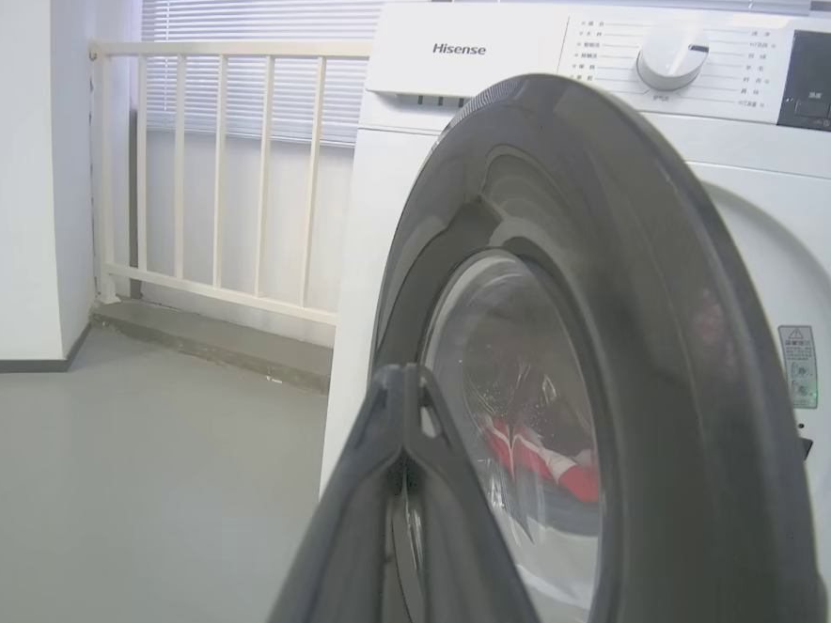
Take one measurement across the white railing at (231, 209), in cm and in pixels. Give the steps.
Physical size ~ 76.9 cm
Opposite edges: (231, 41), (231, 302)
Size in pixels = 302 - 41 = 261 px
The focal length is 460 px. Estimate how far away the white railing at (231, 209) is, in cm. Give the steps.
Depth = focal length * physical size / size in pixels = 460 * 76.9 / 261 = 135.5 cm
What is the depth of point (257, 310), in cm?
160.1
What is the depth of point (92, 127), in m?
1.44
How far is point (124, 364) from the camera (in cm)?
149.8
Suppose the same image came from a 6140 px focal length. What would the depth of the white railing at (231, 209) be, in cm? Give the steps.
Depth = focal length * physical size / size in pixels = 6140 * 76.9 / 261 = 1809.1 cm
